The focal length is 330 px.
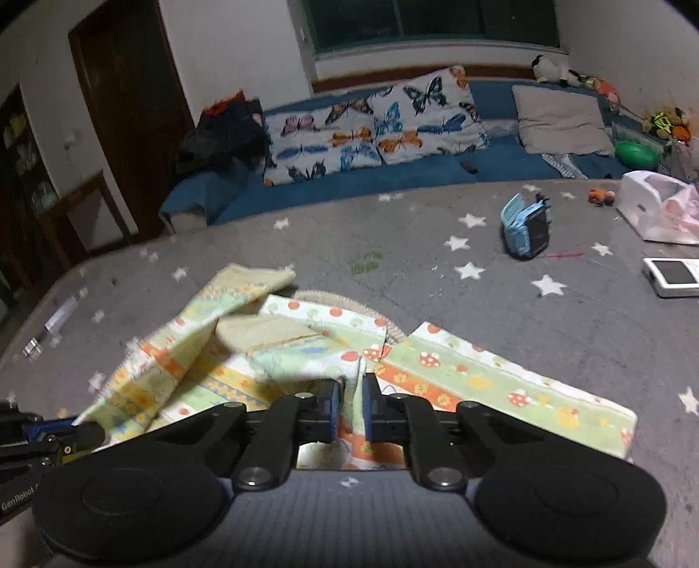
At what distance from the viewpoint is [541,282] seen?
0.240 m

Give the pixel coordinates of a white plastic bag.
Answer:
(655, 210)

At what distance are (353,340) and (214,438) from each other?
16.8 cm

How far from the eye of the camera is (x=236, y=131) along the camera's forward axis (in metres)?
1.415

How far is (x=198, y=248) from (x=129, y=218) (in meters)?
2.452

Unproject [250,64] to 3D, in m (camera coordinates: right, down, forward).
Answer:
(-0.578, -1.409, 1.486)

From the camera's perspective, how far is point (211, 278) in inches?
13.53

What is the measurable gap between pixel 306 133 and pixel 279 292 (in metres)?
1.520

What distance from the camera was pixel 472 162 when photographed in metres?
1.340

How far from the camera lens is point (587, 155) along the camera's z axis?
4.100ft

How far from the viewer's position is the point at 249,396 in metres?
0.214

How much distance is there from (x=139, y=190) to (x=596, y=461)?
2.737 metres

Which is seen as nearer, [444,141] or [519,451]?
[519,451]

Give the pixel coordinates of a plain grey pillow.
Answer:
[559, 118]

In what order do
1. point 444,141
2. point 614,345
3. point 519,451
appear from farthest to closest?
1. point 444,141
2. point 614,345
3. point 519,451

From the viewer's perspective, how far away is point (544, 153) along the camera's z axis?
4.451ft

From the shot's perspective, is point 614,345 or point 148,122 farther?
point 148,122

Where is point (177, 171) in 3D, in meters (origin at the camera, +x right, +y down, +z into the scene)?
(-0.787, -0.606, 1.265)

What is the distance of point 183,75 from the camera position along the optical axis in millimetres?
1486
